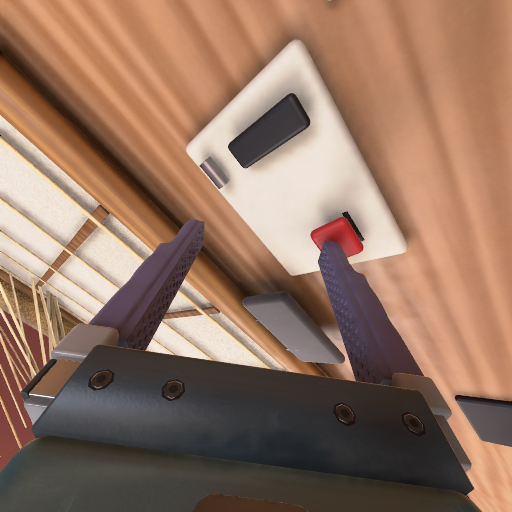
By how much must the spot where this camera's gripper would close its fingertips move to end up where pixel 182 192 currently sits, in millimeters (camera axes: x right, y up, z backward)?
(-69, 47, -54)

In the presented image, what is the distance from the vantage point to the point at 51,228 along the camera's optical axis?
344mm

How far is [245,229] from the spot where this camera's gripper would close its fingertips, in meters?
0.061

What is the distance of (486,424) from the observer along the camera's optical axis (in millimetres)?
294

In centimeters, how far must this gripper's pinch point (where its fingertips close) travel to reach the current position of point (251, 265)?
9.5

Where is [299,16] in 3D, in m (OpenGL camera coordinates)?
(0.019, 0.107, -0.113)

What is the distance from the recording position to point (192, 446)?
45mm

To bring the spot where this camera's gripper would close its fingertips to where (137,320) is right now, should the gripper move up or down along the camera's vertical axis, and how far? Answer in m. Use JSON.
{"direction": "down", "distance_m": 0.030}

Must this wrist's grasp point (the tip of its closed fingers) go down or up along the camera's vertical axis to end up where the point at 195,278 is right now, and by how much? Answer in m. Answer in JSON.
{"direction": "down", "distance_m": 0.031}

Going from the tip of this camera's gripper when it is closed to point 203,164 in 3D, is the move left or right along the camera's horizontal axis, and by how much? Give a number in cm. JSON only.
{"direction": "left", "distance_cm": 3.9}

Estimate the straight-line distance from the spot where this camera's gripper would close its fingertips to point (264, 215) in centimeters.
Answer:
3.2

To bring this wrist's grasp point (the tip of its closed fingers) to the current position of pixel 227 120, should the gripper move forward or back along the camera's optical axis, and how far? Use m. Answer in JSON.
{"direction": "back", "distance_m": 0.019}

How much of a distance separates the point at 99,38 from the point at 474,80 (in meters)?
0.201

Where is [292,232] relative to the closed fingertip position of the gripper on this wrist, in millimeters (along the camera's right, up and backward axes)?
(23, 9, -25)

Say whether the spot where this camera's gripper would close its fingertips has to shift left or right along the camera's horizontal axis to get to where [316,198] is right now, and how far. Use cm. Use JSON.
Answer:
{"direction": "right", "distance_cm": 3.5}

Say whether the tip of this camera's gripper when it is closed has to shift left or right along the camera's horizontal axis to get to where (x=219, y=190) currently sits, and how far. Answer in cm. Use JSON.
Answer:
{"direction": "left", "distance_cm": 3.2}

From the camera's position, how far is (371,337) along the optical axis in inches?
3.60

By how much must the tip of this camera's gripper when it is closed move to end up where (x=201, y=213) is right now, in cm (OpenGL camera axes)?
(-5.5, 3.0, -6.4)

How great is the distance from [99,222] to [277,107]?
0.747 feet

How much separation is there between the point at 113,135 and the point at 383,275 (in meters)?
0.245
